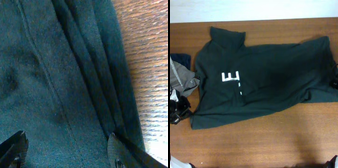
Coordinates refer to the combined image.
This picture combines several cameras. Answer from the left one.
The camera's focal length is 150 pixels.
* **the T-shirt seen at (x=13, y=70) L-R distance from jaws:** 1.6in left
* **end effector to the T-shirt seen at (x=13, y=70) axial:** 1.4in
